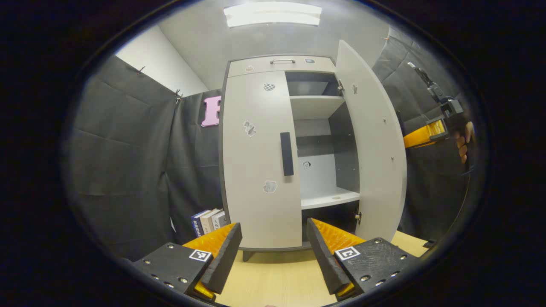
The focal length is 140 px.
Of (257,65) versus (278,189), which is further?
(257,65)

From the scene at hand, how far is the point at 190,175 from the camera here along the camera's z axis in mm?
1014

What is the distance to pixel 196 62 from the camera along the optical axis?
1.671 m

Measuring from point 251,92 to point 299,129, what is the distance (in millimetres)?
406

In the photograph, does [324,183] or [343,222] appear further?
[324,183]

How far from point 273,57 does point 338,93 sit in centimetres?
40.5

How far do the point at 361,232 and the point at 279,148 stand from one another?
1.812ft

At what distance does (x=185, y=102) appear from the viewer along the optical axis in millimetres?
1151

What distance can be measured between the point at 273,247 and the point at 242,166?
1.335 feet

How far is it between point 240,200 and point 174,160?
93.8 centimetres

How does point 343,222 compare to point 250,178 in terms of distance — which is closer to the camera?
point 250,178

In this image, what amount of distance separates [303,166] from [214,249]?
0.754 metres

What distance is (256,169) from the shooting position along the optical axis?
0.485m

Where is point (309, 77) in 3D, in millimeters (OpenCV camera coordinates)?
(191, -452, 575)

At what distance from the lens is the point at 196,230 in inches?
20.17

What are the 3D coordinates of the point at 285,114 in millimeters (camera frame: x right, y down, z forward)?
(52, -177, 500)

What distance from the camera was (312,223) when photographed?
0.438ft

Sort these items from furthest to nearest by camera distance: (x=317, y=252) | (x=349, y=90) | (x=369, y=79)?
1. (x=349, y=90)
2. (x=369, y=79)
3. (x=317, y=252)

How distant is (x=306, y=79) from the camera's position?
1.940 ft

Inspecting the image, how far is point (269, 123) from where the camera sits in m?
0.501

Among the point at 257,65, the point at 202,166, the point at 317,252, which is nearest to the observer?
the point at 317,252

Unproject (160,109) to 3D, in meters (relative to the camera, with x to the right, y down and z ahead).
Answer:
(-1.054, -0.492, 0.898)

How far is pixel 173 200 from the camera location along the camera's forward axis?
0.937m
